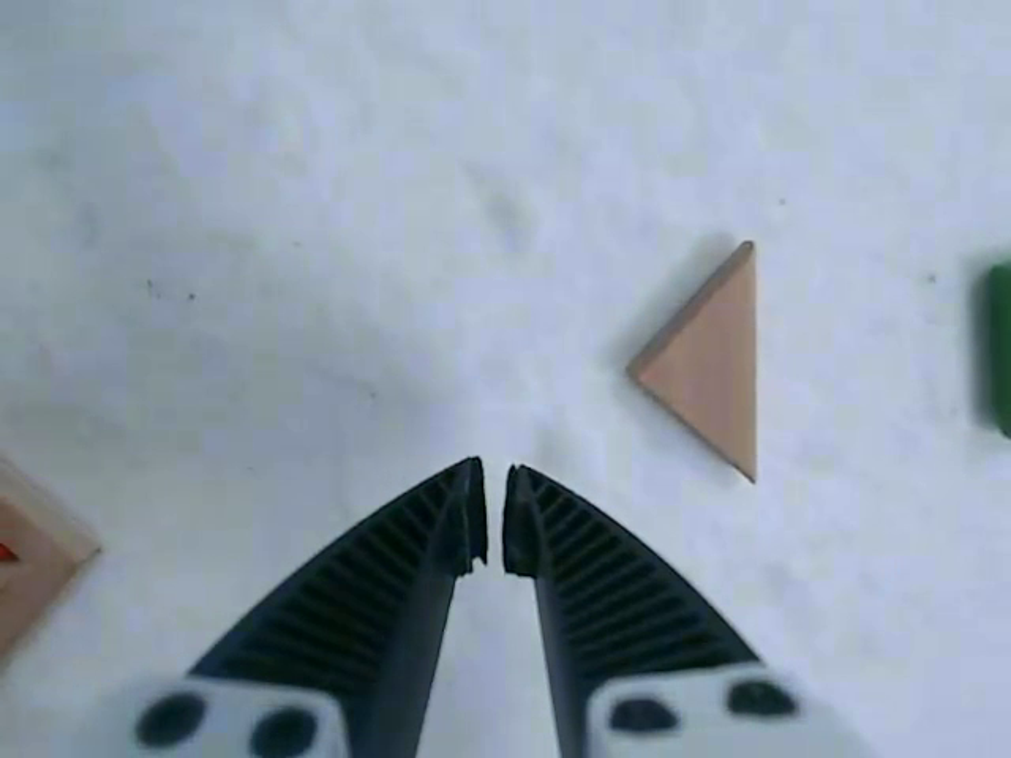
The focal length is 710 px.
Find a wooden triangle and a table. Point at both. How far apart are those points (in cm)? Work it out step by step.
Wooden triangle: at (708, 365), depth ≈ 13.9 cm
Table: at (315, 188), depth ≈ 14.2 cm
Difference in the image plane ≈ 8.5 cm
Depth difference = 14.2 − 13.9 = 0.3 cm
Distance = √(difference in the image plane² + depth difference²) = √(8.5² + 0.3²) = 8.5 cm
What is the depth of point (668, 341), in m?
0.140
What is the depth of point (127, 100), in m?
0.140
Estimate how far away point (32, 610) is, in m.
0.161
